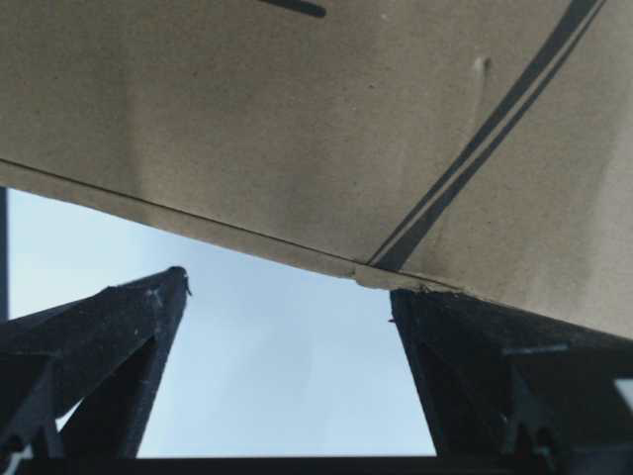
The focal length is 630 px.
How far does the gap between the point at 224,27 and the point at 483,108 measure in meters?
0.080

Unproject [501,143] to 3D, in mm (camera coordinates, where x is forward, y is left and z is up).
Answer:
(196, -61, 28)

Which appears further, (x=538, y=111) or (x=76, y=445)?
(x=538, y=111)

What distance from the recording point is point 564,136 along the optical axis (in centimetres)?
19.6

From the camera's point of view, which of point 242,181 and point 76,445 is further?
point 242,181

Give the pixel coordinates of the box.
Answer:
(316, 119)

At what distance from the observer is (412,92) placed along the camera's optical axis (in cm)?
18.7

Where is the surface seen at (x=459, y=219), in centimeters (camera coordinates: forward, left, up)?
(20.2, -4.9, 0.5)

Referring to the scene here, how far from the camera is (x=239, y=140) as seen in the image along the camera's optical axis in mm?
189

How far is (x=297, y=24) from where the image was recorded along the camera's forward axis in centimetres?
17.6

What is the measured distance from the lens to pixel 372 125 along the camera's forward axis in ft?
0.630

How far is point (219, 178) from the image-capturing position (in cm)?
19.0

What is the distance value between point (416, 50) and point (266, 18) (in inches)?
1.74

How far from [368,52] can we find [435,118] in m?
0.029

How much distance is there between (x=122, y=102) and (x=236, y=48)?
0.038m

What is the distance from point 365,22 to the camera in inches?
7.00

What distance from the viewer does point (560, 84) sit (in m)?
0.189
